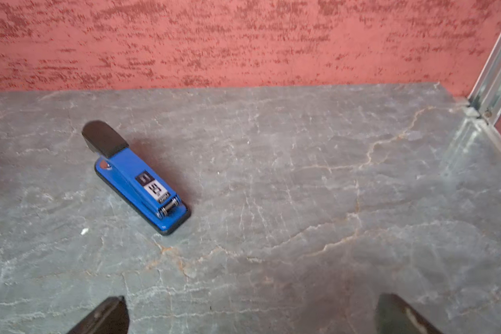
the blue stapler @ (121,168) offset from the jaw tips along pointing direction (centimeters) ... 17.3
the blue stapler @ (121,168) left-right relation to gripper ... left
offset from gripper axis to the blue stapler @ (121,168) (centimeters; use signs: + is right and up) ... [-12.8, -3.9]
